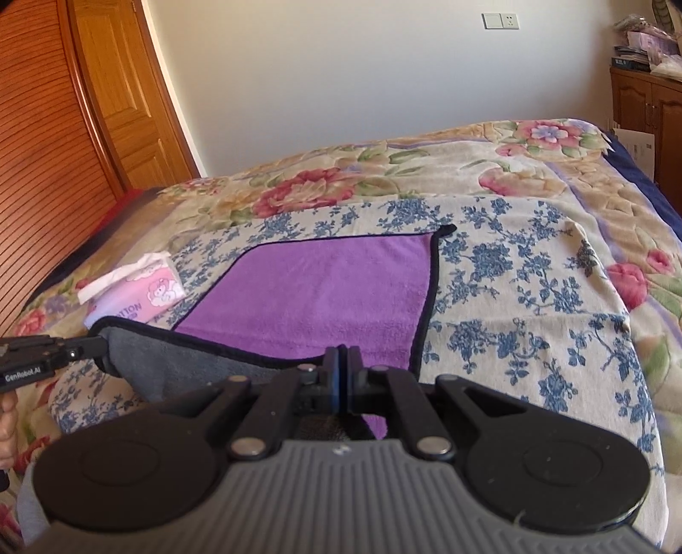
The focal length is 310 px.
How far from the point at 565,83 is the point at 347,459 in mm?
1755

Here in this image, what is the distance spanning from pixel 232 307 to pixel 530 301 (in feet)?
1.035

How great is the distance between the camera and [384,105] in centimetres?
140.8

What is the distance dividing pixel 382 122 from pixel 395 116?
74mm

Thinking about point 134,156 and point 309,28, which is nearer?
point 309,28

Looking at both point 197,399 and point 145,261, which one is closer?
point 197,399

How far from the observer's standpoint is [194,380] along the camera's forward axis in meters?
0.206

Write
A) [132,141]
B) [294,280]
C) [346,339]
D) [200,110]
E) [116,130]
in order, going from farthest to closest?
[200,110] → [132,141] → [116,130] → [294,280] → [346,339]

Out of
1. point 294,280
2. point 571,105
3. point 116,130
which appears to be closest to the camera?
point 294,280

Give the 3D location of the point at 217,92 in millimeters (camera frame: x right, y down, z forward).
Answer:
(-746, -1115, 1545)

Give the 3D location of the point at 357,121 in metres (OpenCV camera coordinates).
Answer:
(0.079, -0.821, 1.499)

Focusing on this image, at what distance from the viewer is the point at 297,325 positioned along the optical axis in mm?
296

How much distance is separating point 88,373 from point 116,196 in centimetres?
83.6

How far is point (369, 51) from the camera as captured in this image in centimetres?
124.3

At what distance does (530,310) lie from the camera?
0.791 feet

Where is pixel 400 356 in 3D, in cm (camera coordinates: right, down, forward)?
(4.5, 6.0, 23.5)

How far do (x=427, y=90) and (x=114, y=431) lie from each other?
1.637m

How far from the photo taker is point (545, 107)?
1142 mm

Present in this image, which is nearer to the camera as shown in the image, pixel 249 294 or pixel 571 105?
pixel 249 294

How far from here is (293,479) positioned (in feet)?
0.154

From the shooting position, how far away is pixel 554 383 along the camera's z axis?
179mm

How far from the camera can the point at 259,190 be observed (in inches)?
31.81

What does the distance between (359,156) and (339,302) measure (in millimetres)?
588
